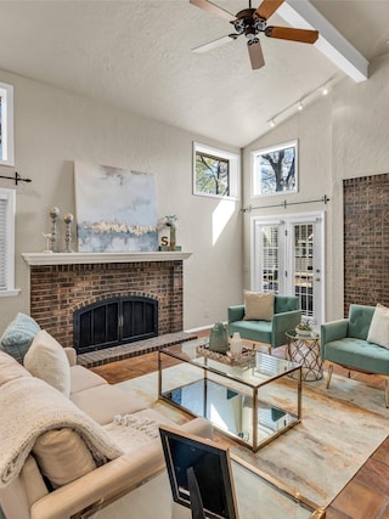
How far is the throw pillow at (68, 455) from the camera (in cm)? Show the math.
Opposite edges: (50, 430), (75, 480)
Actual size ≈ 22.2 cm
Size in pixels = √((75 - 50)² + (480 - 430)²) = 56 px
Focal length ≈ 330 px
Depth = focal length · actual size / size in pixels = 330 · 22.2 / 56 = 130.8 cm
